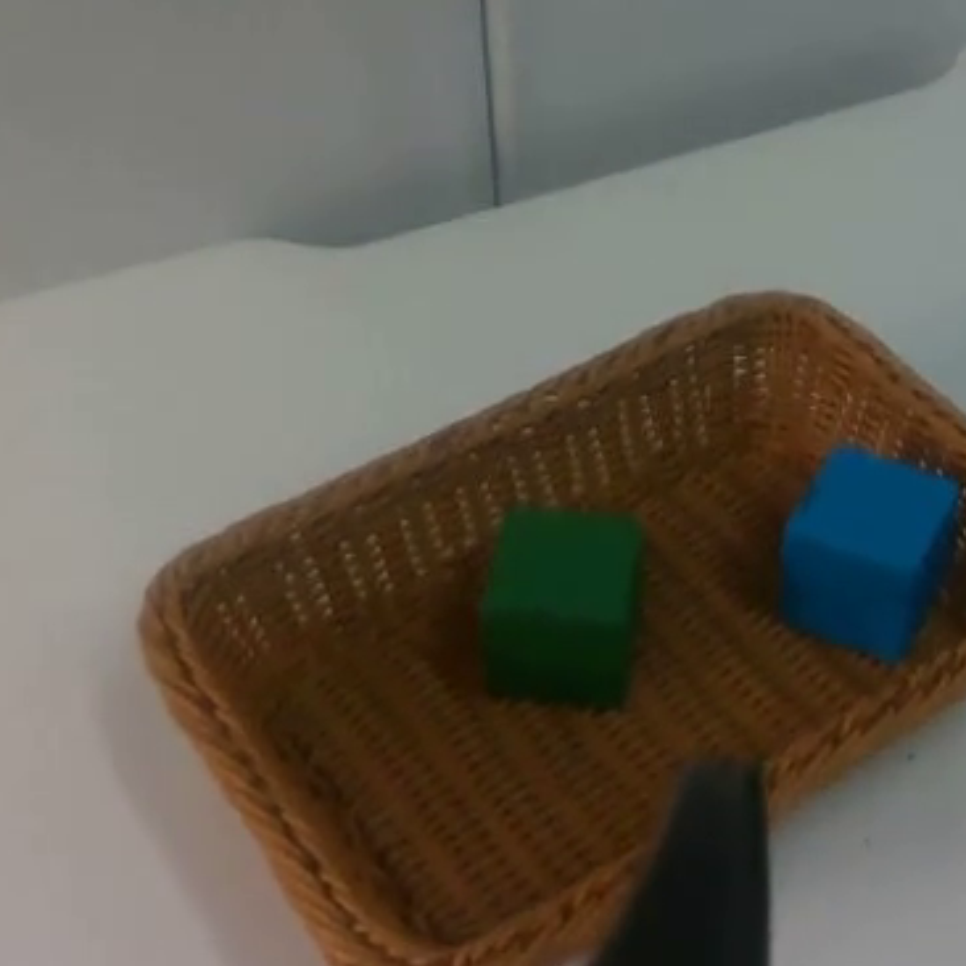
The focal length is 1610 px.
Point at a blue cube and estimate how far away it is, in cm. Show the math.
Location: (869, 537)
Edge pixels: (833, 639), (897, 463)
Size in the image = sqrt((897 - 833)^2 + (639 - 463)^2) = 187 px
Actual size: about 6.8 cm
Depth = focal length * actual size / size in the image = 1610 * 6.8 / 187 = 58.5 cm
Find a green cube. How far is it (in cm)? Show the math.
Location: (560, 608)
Edge pixels: (552, 700), (567, 514)
Size in the image = sqrt((567 - 552)^2 + (700 - 514)^2) = 187 px
Actual size: about 6.5 cm
Depth = focal length * actual size / size in the image = 1610 * 6.5 / 187 = 56.0 cm
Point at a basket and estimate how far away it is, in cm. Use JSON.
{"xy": [455, 837], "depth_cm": 53.1}
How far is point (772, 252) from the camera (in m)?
0.774
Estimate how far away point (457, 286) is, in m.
0.751
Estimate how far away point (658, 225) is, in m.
0.787
